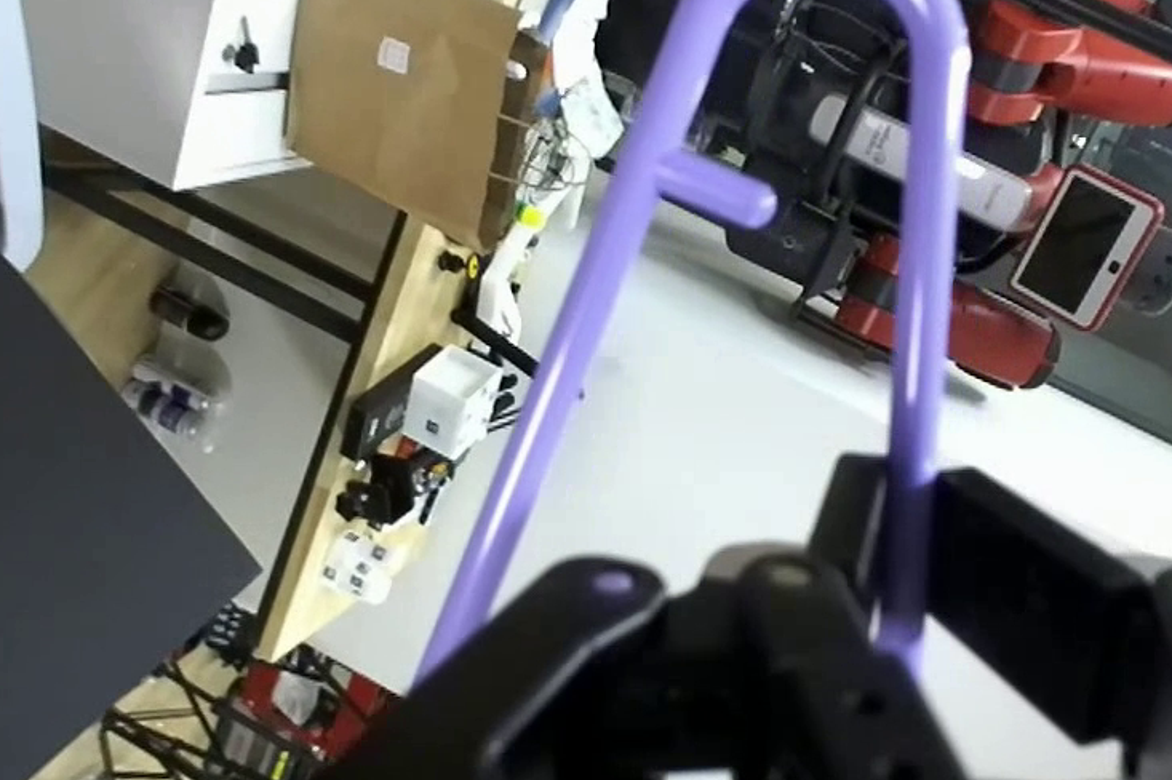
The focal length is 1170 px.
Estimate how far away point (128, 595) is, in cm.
88.5
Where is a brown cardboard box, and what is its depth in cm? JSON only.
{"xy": [406, 93], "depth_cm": 136.9}
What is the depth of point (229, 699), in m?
3.017
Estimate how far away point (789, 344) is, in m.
2.308
